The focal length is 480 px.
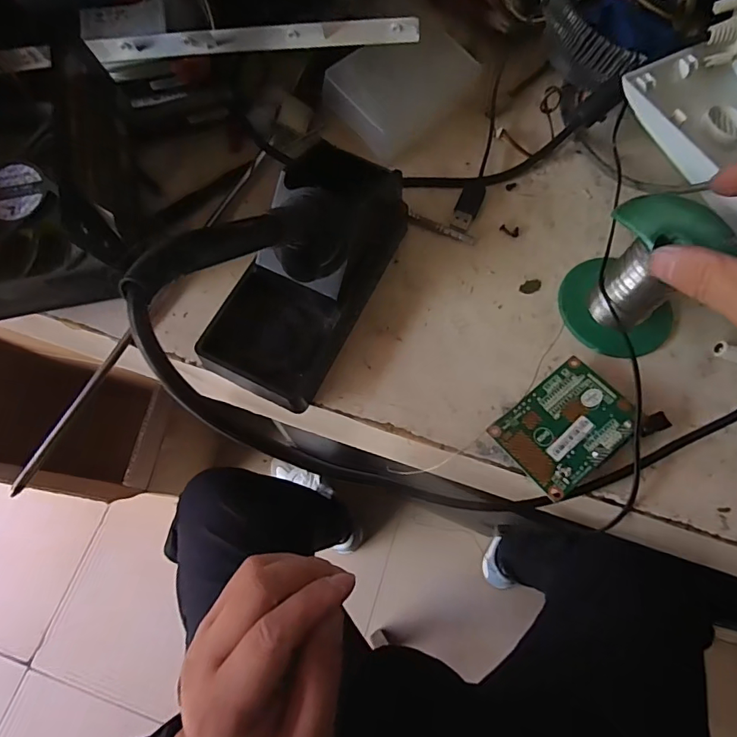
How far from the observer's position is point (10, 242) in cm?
29.1

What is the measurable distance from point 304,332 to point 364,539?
775 mm

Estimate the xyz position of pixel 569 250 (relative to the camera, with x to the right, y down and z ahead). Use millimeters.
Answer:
(136, -80, 320)

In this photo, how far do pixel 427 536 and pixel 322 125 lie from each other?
0.851 metres

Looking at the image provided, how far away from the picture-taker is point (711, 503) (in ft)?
0.879

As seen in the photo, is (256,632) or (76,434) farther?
(76,434)

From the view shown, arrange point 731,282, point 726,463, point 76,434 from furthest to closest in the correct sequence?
point 76,434 > point 726,463 > point 731,282

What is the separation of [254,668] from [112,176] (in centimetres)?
27.5

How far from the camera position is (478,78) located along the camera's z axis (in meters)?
0.344

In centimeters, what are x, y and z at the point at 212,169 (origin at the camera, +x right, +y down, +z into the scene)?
(-11.3, -14.5, 34.3)

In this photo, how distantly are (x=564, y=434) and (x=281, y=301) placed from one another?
0.181m

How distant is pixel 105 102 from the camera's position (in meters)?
0.282

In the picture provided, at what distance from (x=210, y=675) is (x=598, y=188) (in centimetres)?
37.4

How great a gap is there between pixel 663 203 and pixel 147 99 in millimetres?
334

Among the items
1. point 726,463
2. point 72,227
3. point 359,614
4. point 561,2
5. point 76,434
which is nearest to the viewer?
point 72,227

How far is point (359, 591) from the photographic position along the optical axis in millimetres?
950

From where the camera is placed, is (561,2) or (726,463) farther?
(561,2)

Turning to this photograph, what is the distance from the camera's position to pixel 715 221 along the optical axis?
25.2 cm

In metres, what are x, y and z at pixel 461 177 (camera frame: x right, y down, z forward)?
(0.066, -0.136, 0.335)

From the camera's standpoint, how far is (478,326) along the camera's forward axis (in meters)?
0.302

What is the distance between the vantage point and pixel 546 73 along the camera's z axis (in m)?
0.357

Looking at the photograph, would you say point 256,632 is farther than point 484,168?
No

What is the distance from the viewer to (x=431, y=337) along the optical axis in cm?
29.9
